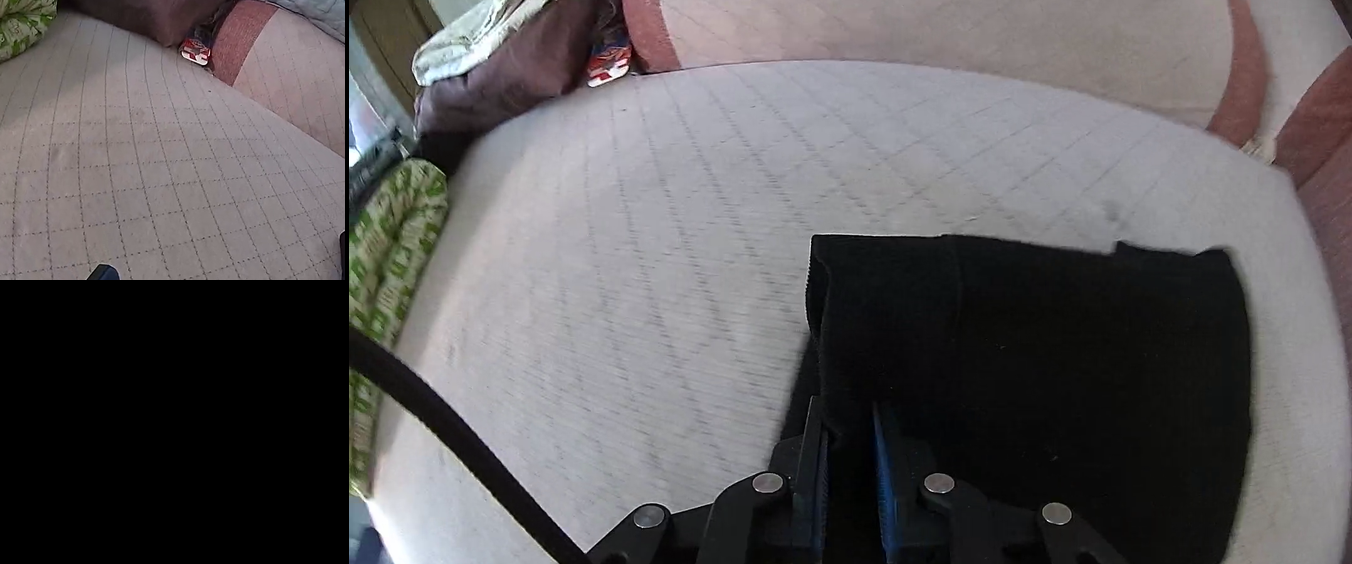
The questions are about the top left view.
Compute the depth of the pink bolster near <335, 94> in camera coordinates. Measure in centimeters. Approximately 49 centimeters.
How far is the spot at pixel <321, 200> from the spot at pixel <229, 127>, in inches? Approximately 7 inches.
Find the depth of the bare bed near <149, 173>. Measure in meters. Approximately 0.31 meters.
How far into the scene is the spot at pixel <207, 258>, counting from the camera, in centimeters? Approximately 25 centimeters.
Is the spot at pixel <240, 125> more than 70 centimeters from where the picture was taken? No.
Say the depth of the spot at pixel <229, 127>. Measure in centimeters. Approximately 43 centimeters.
